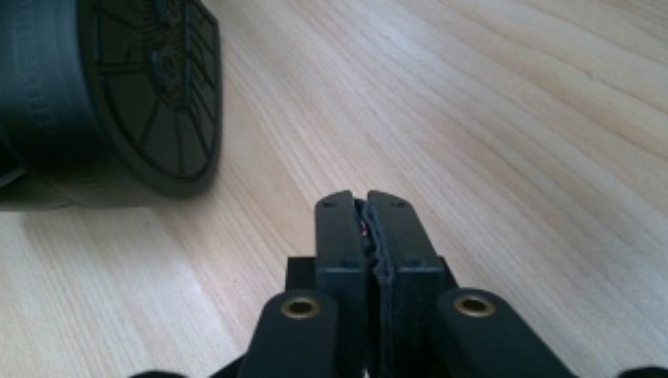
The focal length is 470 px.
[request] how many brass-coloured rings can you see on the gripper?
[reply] two
[request] Between the spot at (141, 305) and the spot at (206, 201), what's the distance (centimetres)? Say it as you would aloud.
[reply] four centimetres
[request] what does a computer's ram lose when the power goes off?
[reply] the data stored in it
[request] Need to know the nearer one: the spot at (256, 96) or the spot at (145, 68).
[reply] the spot at (145, 68)
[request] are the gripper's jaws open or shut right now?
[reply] they're shut, or very nearly so.
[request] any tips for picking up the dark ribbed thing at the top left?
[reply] move in slowly and grip it by an edge so it doesn't get pushed along the surface.
